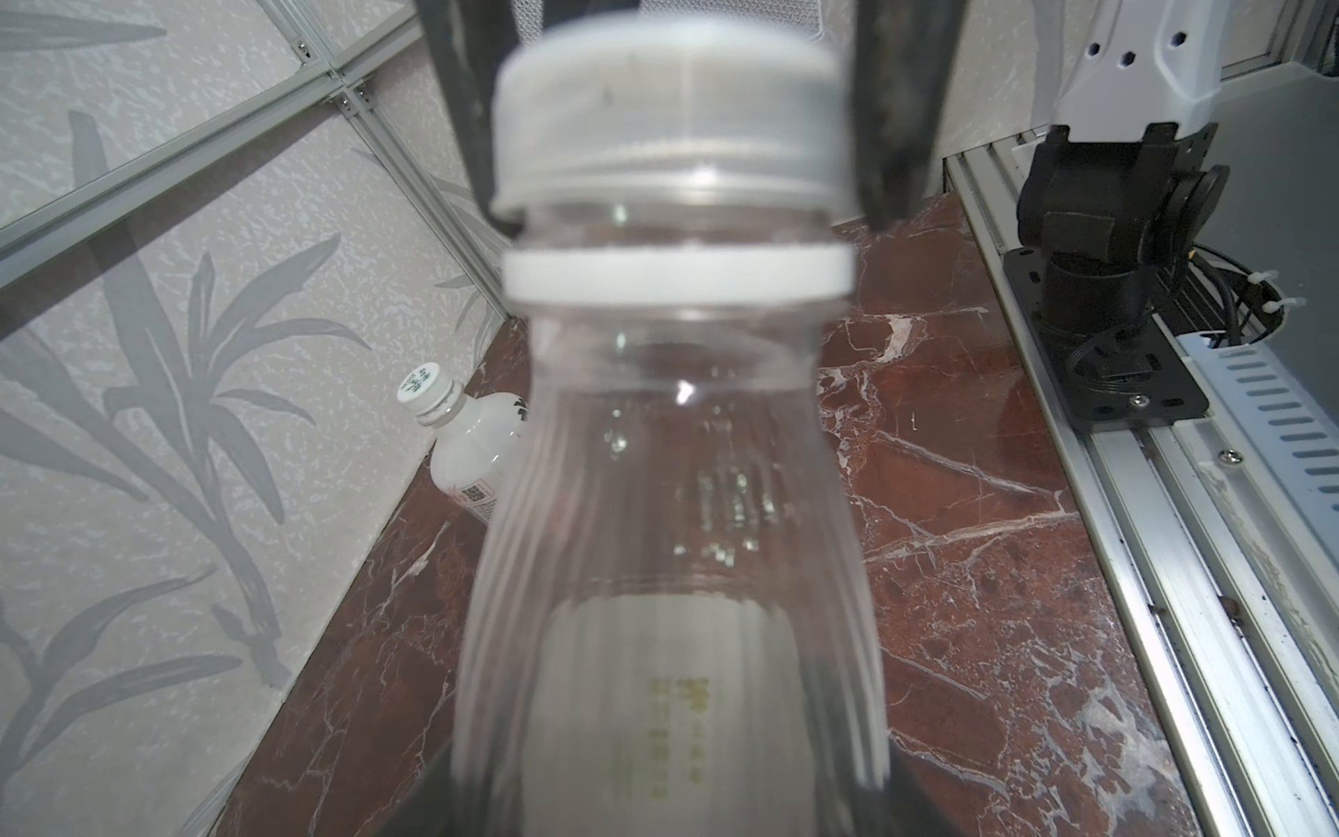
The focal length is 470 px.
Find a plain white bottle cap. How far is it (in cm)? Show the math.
Position in the image: (429, 393)
Endpoints: (409, 373), (449, 413)
Apparent size = √((449 - 409)² + (413 - 373)²) = 57 px
True size ≈ 3.2 cm
Depth = focal length · true size / apparent size = 470 · 3.2 / 57 = 26.4 cm
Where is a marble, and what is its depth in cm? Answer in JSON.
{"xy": [1025, 730], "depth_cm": 25.2}
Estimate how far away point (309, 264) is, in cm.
60.9
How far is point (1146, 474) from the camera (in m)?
0.304
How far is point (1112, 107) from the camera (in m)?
0.265
